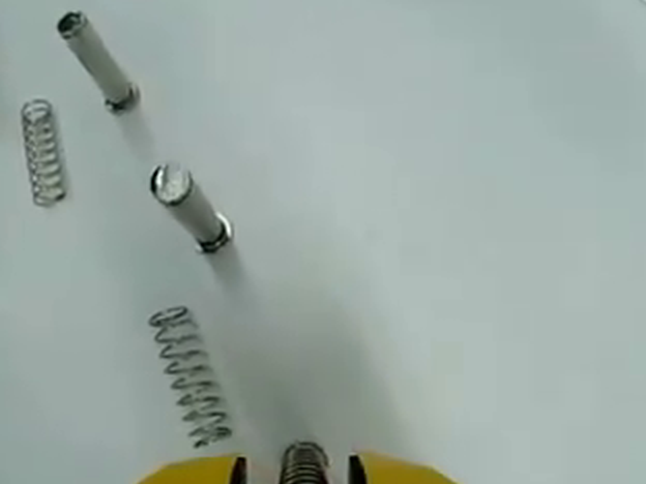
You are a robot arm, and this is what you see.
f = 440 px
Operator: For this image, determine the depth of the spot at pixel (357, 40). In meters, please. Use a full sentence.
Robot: In this image, the depth of the spot at pixel (357, 40) is roughly 0.191 m.
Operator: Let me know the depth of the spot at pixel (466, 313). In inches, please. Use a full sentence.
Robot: From the viewpoint of this photo, the spot at pixel (466, 313) is 6.4 in away.
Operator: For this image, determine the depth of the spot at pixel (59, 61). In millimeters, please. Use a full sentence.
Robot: The distance between the lens and the spot at pixel (59, 61) is 184 mm.
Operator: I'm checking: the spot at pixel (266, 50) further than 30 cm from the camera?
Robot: No
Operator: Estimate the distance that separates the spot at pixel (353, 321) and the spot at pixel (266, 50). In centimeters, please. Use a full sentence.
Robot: In the real scene, the spot at pixel (353, 321) and the spot at pixel (266, 50) are separated by 12.6 cm, point to point.
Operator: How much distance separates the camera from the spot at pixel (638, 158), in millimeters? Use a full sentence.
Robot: Relative to the camera, the spot at pixel (638, 158) sits at a depth of 188 mm.
